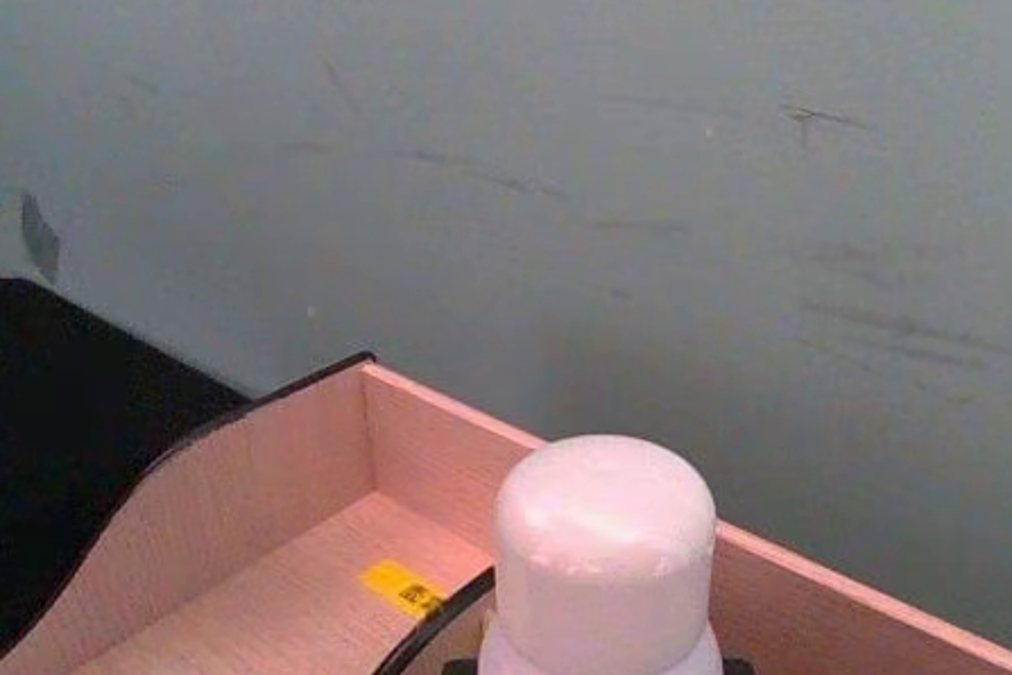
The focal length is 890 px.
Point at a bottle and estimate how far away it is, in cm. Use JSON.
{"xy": [598, 673], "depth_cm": 13.0}
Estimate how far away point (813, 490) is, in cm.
32.8
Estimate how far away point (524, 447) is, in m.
0.271
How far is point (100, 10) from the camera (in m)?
0.495
